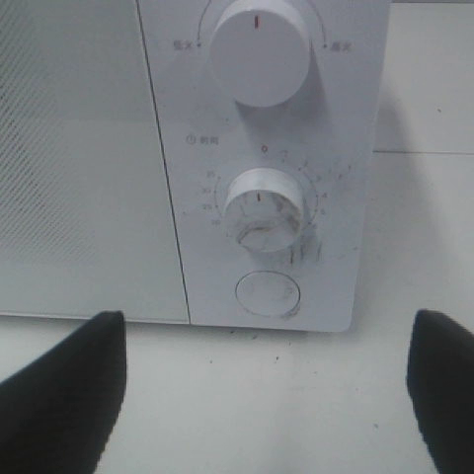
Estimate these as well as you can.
Q: lateral offset of the microwave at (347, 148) from the end effector's fingertips.
right: 3.6 cm
I'd like to know the vertical offset, gripper frame, from my fingers' line to the microwave.
up: 2.4 cm
